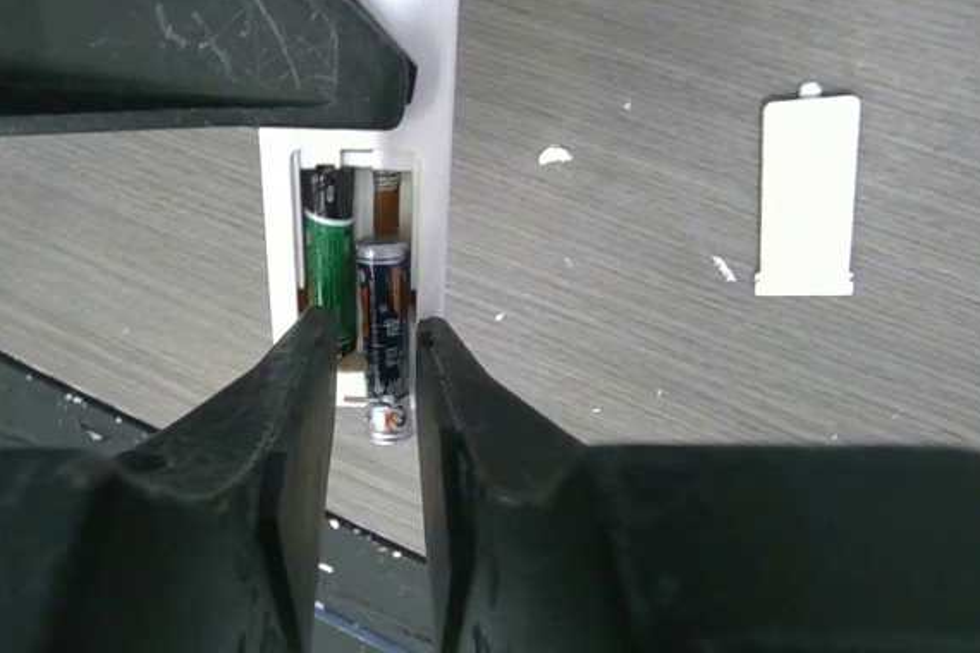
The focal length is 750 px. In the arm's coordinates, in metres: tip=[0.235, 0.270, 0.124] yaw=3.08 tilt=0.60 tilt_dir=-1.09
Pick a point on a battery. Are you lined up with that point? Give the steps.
Battery: pixel (380, 250)
Spot straight below the gripper: (372, 327)
Gap right in the image ≈ 0.003 m
Gap up in the image ≈ 0.018 m
Image right, in the arm's axes = (cos(yaw), sin(yaw)) = (cos(3.08), sin(3.08)) = (-0.998, 0.062)
Image up, in the arm's axes = (-sin(yaw), cos(yaw)) = (-0.062, -0.998)
Move = gap right · image right + gap up · image up = 0.003 · (-0.998, 0.062) + 0.018 · (-0.062, -0.998) = (-0.004, -0.018) m
Goal = tip + move = (0.235, 0.270) + (-0.004, -0.018) = (0.231, 0.252) m
Length of the move = √((-0.004)² + (-0.018)²) = 0.018 m
Lined up (within 0.02 m)? 0.018 < 0.02, so yes
